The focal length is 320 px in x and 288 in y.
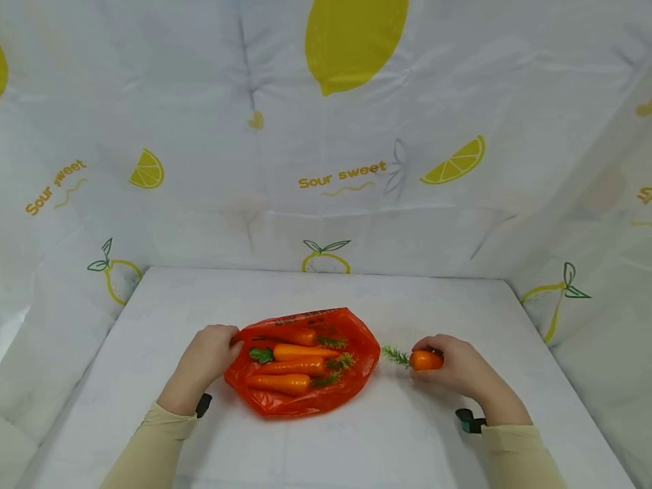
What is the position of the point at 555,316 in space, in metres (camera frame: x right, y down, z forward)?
(0.472, 0.167, 0.747)

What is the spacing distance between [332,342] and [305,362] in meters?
0.08

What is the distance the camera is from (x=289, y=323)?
639mm

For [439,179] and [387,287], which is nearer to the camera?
[439,179]

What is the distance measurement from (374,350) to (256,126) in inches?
20.05

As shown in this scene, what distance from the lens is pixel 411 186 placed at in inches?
26.79

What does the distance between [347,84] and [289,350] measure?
1.842 ft

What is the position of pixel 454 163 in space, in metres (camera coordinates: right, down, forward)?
(0.241, -0.171, 0.654)

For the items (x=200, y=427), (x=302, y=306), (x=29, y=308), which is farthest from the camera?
(x=302, y=306)

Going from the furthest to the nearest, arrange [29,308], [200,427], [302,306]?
[302,306] > [200,427] > [29,308]

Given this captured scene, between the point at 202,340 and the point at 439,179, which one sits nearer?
the point at 202,340

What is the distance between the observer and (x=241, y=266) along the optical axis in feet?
2.87

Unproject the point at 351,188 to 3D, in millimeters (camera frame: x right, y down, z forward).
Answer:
(50, -126, 657)

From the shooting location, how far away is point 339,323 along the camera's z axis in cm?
68.9

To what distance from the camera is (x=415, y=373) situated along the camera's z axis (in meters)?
0.61

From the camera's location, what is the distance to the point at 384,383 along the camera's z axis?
66.4 centimetres

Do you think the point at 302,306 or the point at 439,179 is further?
the point at 302,306

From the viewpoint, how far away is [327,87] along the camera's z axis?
1.640ft

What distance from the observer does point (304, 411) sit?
589 mm

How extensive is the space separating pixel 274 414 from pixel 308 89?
0.63 meters

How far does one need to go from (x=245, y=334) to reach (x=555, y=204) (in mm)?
673

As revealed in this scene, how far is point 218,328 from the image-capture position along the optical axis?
555 mm

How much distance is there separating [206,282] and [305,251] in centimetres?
29.2
